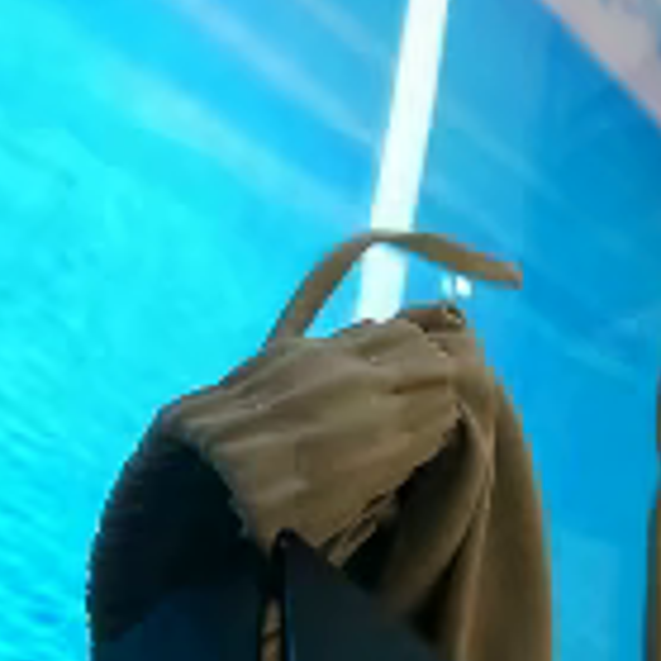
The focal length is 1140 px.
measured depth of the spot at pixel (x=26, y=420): 11.8 in.
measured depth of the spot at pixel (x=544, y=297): 18.5 in.
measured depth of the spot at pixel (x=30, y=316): 12.0 in.
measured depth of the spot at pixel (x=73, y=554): 12.0 in.
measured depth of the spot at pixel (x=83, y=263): 12.5 in.
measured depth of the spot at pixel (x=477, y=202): 17.6 in.
